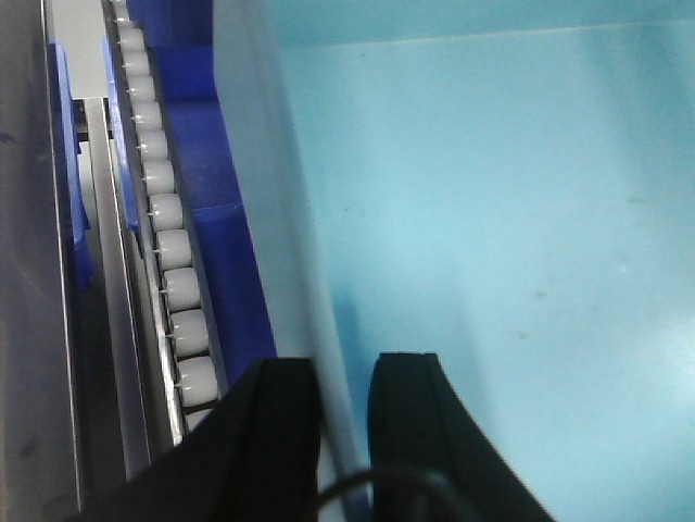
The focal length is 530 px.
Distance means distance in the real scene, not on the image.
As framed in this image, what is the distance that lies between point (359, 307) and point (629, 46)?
0.189m

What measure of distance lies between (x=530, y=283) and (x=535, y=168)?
0.050 meters

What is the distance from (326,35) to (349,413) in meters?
0.160

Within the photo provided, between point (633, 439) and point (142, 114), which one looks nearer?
point (633, 439)

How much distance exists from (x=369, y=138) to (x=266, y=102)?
0.091 metres

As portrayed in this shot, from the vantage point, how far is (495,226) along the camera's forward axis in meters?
0.213

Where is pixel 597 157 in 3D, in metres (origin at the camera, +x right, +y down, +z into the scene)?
(0.115, -0.035, 0.236)

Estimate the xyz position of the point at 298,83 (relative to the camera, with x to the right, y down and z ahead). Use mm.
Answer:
(-15, -62, 216)

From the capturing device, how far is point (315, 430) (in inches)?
3.32

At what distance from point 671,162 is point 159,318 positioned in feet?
1.063

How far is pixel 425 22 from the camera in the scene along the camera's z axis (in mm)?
223

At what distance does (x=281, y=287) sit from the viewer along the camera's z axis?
138mm

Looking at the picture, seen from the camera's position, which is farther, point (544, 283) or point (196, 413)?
point (196, 413)

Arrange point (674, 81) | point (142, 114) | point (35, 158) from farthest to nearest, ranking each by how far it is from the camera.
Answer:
point (142, 114), point (35, 158), point (674, 81)

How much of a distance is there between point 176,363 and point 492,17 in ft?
0.949

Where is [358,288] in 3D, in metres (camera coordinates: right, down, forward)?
(0.009, 0.018, 0.192)

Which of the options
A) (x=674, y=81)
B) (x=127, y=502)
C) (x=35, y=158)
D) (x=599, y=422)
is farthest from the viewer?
(x=35, y=158)

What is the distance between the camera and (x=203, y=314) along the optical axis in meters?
0.388

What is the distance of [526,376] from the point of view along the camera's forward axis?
20.0 centimetres

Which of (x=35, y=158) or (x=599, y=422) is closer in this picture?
(x=599, y=422)

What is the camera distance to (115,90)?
1.609 ft

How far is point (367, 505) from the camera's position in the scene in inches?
2.56

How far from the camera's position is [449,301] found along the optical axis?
7.80 inches
